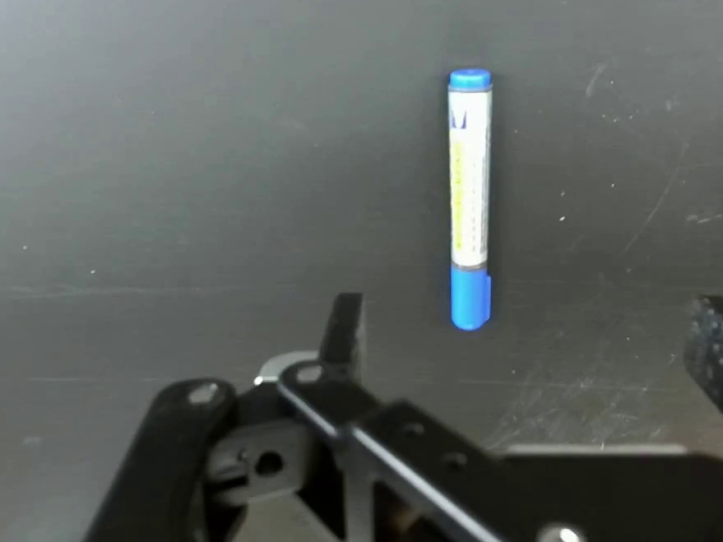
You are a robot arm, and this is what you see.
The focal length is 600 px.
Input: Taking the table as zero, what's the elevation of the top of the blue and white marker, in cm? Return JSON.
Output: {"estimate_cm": 1.9}
